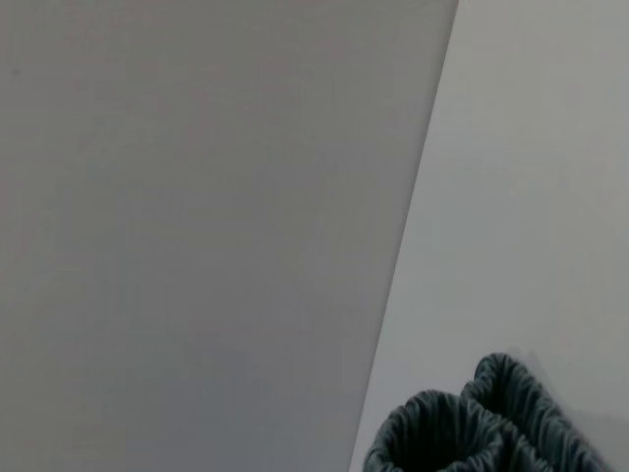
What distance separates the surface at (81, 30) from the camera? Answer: 40.5 cm
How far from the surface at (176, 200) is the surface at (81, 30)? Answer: 12.8 cm
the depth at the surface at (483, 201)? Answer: 38.2 cm
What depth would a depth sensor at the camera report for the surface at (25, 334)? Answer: 42.8 cm
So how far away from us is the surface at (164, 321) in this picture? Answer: 44.8 cm
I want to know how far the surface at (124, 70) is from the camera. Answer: 41.3 cm
